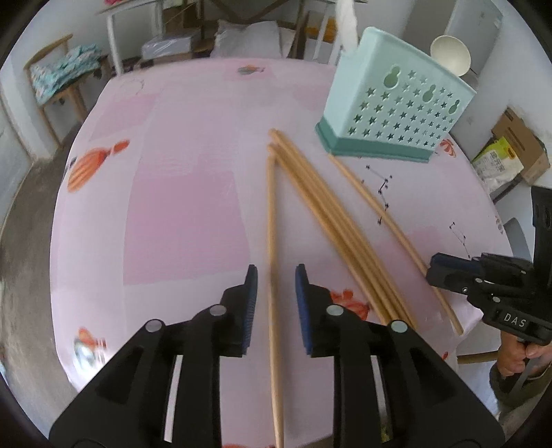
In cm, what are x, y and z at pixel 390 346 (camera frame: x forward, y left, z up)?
(5.6, -3.9, -4.4)

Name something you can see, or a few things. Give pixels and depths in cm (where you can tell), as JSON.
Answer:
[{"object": "white bowl", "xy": [450, 55]}, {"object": "mint-green utensil holder", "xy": [393, 103], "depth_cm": 16.5}, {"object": "round table", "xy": [179, 206], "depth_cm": 16.0}, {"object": "cardboard box", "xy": [518, 145]}, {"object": "wooden chair", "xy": [76, 100]}]

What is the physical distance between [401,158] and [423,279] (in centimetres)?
16.3

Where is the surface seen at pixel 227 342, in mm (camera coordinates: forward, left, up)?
(63, 17, -42)

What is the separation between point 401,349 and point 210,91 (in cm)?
33.9

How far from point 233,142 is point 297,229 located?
114 mm

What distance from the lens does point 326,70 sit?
375 mm

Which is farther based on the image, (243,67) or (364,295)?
(243,67)

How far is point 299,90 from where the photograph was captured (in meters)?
0.293

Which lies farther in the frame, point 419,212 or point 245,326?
point 419,212

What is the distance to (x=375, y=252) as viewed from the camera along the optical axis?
166 mm

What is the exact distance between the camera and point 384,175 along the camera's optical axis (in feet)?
0.719

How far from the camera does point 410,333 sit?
2.23 inches

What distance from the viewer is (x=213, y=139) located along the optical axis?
205 millimetres

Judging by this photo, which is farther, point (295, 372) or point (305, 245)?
point (305, 245)

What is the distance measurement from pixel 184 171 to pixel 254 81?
217mm

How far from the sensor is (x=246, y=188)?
7.03 inches

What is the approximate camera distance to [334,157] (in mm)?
219
